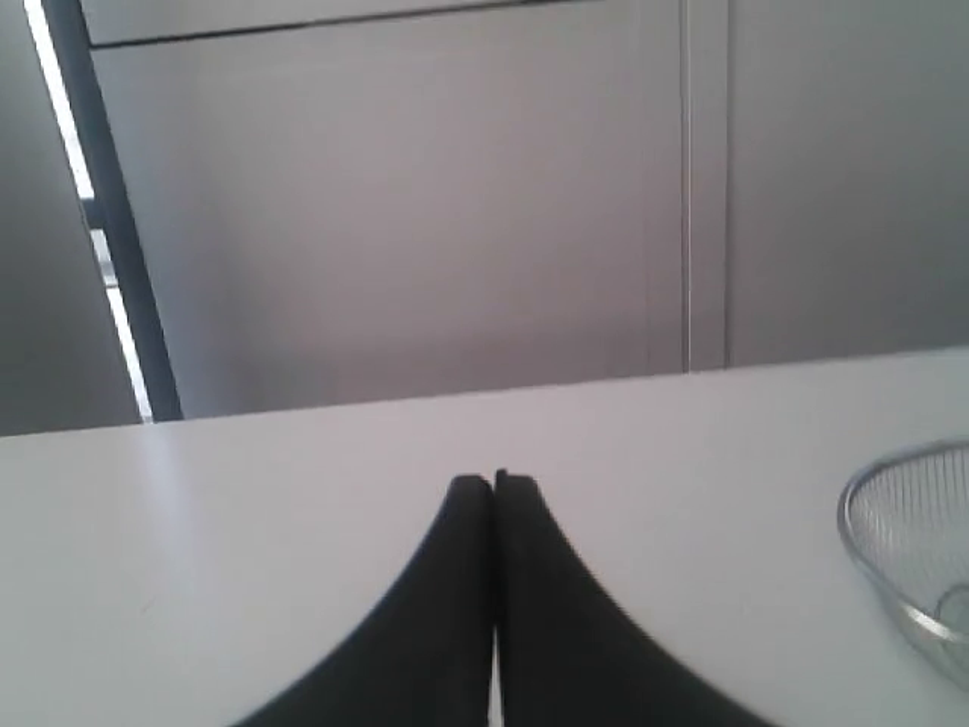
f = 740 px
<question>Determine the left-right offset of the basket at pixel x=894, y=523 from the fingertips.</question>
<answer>24.2cm to the right</answer>
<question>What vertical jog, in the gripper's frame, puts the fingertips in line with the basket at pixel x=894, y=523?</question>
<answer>19.2cm down</answer>
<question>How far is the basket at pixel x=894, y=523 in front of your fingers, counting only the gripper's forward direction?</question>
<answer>27.6cm</answer>
